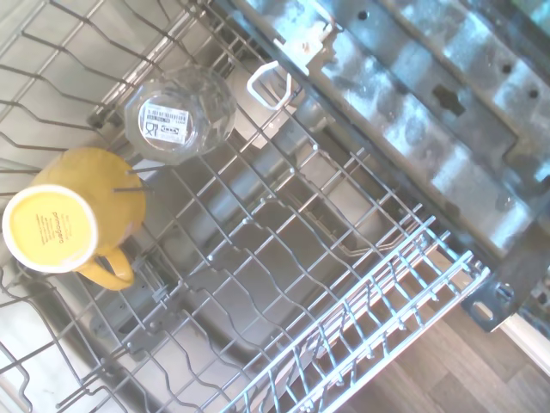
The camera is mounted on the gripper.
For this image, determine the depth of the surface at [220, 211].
approx. 585 mm

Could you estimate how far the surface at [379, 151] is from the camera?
approx. 313 mm

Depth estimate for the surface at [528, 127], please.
approx. 280 mm

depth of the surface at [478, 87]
approx. 283 mm

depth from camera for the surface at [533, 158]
approx. 283 mm

